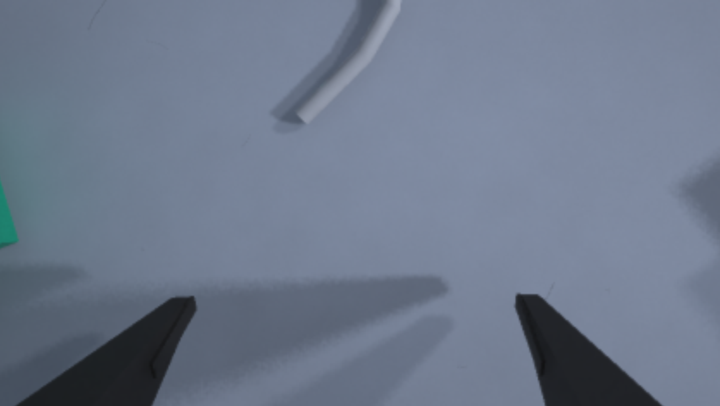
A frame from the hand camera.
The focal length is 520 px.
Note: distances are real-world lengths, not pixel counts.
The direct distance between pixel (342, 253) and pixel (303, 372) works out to 3.5 centimetres.
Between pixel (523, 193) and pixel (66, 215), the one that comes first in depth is pixel (523, 193).
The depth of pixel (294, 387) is 14.5 centimetres.
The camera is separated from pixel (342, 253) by 14.2 centimetres.
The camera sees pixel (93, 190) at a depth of 15.8 centimetres.
